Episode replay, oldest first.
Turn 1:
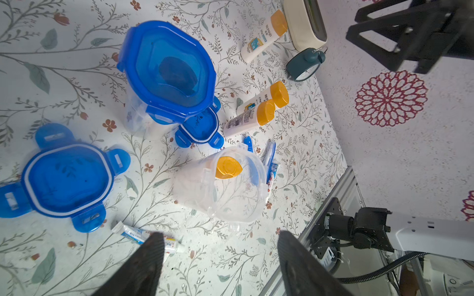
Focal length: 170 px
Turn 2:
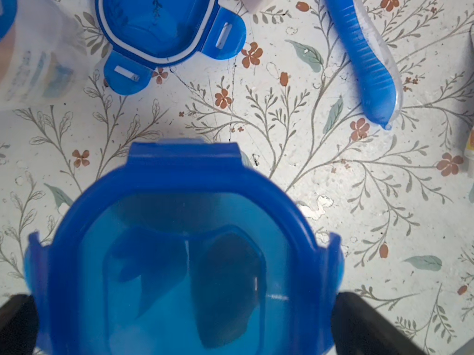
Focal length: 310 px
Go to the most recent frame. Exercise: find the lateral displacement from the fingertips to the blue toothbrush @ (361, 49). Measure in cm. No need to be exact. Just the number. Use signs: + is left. -12
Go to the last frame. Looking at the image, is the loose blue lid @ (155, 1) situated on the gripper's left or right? left
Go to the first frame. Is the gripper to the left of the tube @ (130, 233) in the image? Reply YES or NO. NO
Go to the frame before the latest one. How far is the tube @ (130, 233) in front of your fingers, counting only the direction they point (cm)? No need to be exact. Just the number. 8
